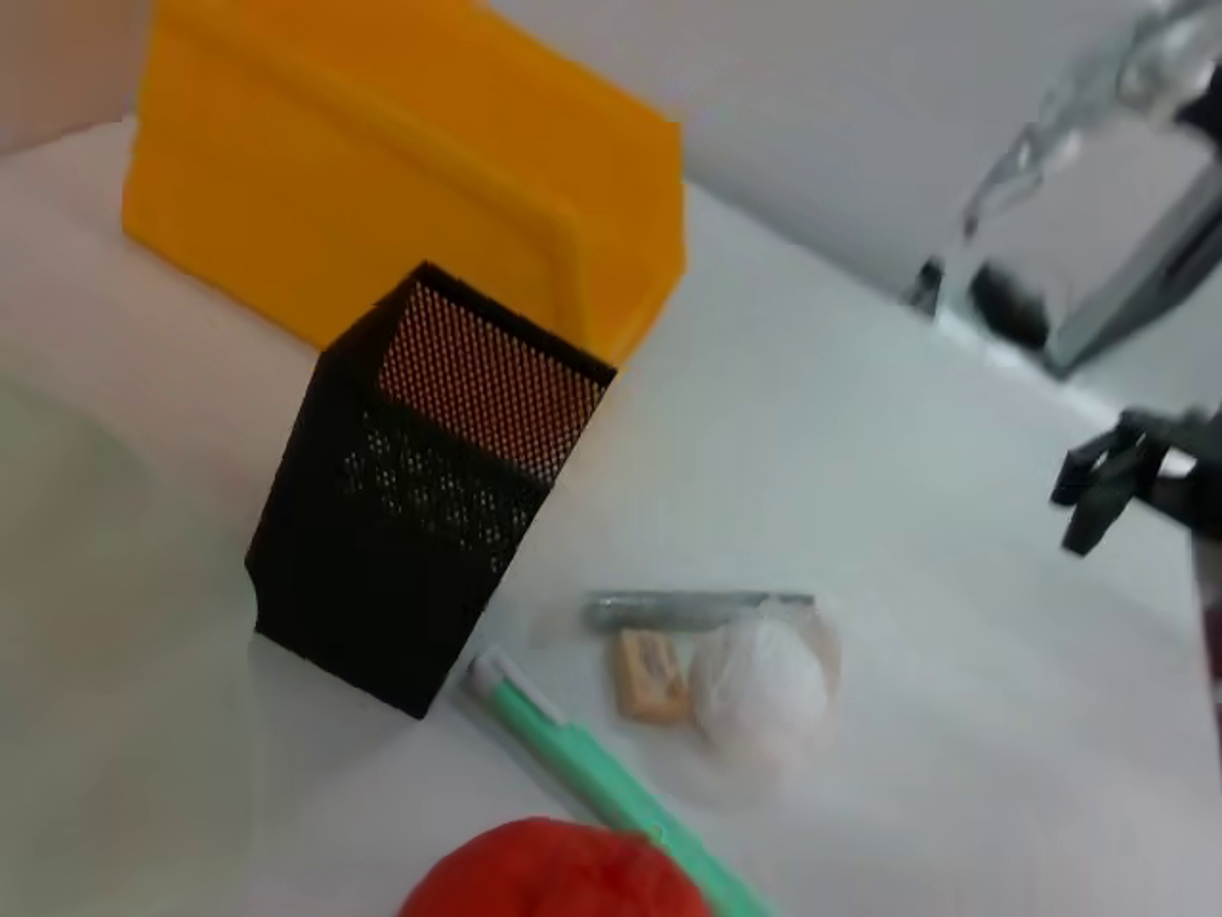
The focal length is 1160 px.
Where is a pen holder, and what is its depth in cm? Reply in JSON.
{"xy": [430, 488], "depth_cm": 31.7}
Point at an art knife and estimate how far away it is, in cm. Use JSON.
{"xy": [594, 767], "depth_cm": 37.4}
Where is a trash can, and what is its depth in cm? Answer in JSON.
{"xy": [403, 172], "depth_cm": 42.1}
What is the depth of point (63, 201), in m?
0.490
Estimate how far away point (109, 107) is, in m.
0.544
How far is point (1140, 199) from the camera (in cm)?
226.4
